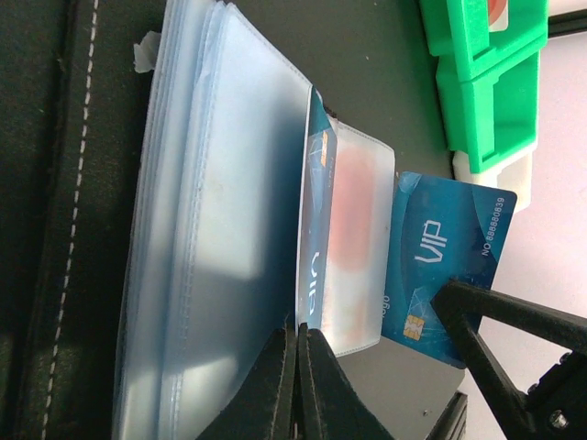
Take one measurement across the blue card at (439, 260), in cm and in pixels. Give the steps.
Actual span ≈ 8.5 cm
Edges: (416, 349), (460, 181)
Apparent span = sqrt((460 - 416)^2 + (349 - 181)^2) = 174 px
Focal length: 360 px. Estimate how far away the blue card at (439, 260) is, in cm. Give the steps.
Distance from the camera = focal length * actual span / apparent span = 360 * 8.5 / 174 = 17.6 cm
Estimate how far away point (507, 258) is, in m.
0.687
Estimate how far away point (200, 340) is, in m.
0.080
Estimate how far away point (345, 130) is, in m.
0.143
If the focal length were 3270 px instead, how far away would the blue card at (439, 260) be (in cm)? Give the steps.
Distance from the camera = focal length * actual span / apparent span = 3270 * 8.5 / 174 = 159.7 cm
